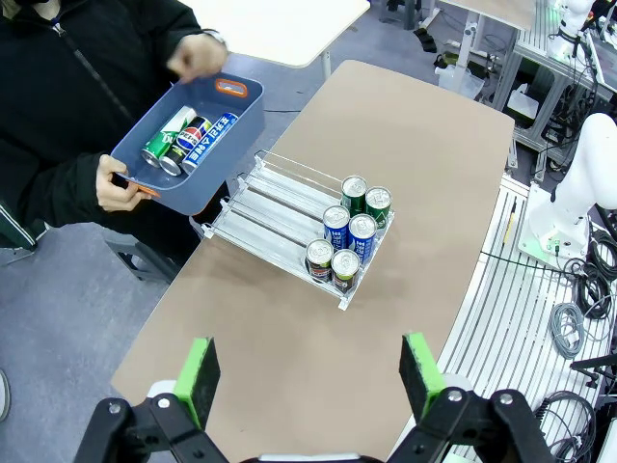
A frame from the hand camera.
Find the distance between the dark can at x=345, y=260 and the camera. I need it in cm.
about 62.3 cm
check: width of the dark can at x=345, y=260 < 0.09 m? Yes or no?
yes
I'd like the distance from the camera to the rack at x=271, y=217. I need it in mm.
about 817 mm
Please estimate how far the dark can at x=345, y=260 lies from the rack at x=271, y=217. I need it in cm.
about 26.3 cm
